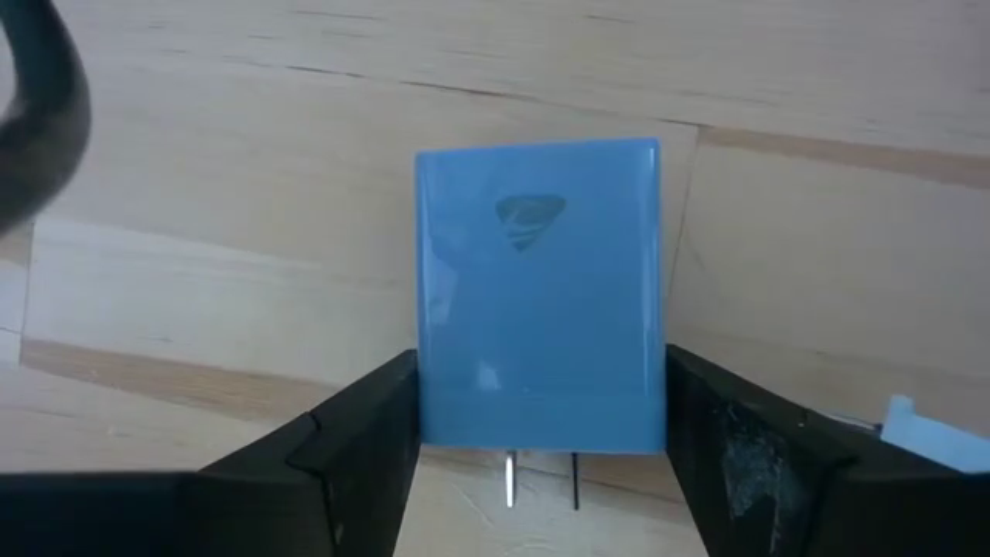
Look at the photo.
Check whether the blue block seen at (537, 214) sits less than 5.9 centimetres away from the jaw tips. Yes
